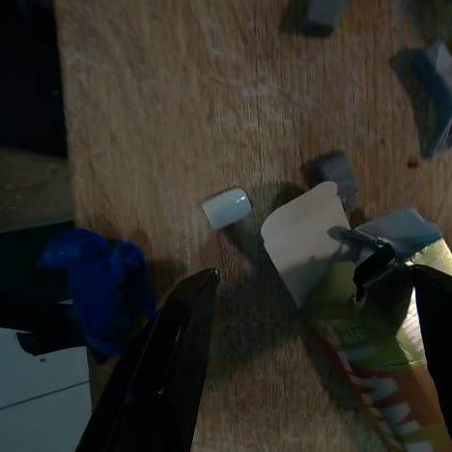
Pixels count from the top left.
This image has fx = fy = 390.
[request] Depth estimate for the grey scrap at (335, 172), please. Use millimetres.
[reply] ~126 millimetres
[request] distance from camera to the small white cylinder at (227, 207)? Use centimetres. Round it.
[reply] ~13 centimetres
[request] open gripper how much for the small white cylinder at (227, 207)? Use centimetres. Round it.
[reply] ~1 centimetre
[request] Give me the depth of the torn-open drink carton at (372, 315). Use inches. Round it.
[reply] ~4 inches
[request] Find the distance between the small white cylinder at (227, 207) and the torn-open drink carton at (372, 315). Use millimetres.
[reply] ~57 millimetres
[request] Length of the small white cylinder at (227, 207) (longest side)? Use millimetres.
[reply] ~16 millimetres
